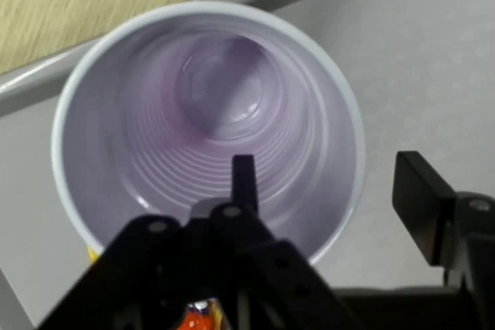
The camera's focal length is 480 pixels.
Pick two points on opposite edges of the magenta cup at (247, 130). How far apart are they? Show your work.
Physical span ≈ 9.0 cm
Opposite edges: (54, 122), (363, 136)
Span in pixels = √((363 - 54)² + (136 - 122)²) = 309 px
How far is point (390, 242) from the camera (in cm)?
27.8
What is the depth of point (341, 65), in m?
0.25
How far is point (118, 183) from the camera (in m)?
0.18
